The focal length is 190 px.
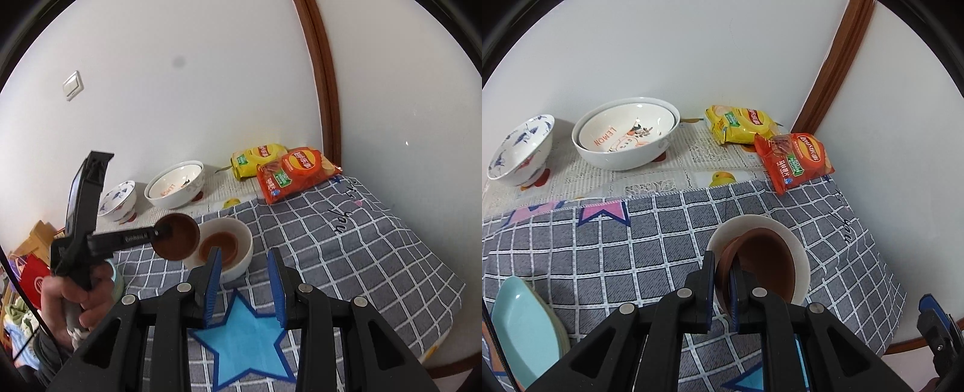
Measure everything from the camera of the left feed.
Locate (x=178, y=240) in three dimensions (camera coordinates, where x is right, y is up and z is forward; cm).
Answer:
(-9.5, -4.9, 25.0)

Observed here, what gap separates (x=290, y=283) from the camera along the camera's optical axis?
0.081 meters

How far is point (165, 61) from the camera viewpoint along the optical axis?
39.5cm

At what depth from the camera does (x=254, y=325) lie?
23.0 centimetres

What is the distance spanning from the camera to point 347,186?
401 mm

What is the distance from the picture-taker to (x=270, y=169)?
42.5 centimetres

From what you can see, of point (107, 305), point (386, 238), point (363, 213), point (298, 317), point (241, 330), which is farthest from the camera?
point (363, 213)

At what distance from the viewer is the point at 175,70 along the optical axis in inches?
16.57

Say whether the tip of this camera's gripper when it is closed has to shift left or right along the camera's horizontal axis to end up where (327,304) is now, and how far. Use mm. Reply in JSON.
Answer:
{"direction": "right", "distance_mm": 34}

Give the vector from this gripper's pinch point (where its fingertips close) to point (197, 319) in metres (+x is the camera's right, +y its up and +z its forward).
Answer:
(-0.020, -0.010, -0.066)

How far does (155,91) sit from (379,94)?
2.059ft

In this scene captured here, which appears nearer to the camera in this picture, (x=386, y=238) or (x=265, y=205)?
(x=386, y=238)

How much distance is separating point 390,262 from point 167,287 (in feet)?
1.318

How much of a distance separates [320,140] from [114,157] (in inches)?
30.18

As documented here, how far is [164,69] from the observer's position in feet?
1.347

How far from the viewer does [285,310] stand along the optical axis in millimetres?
69

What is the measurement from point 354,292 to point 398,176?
1.080ft

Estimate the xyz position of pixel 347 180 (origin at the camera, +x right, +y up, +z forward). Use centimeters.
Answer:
(26.1, 6.5, 41.7)

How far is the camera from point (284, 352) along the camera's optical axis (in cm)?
18.7

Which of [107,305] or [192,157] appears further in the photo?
[192,157]

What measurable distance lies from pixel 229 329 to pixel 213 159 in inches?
20.42

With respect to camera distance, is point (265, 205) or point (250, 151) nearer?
point (265, 205)

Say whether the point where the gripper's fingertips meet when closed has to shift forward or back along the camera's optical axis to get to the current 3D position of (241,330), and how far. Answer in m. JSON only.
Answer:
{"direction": "forward", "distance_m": 0.098}

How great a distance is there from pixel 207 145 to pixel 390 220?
0.559 meters

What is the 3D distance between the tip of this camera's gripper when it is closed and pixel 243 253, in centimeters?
17.6

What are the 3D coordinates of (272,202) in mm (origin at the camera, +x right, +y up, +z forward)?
(60, 7, 399)

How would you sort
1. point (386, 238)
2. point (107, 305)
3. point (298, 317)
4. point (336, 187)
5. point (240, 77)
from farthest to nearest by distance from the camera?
point (240, 77), point (336, 187), point (386, 238), point (107, 305), point (298, 317)
